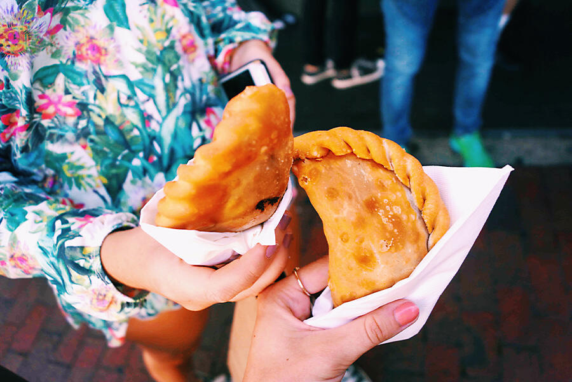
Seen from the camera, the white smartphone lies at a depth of 0.75 m.
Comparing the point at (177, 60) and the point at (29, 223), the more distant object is the point at (177, 60).
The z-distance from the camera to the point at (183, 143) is 0.72 m.
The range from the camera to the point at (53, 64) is 0.63 m.
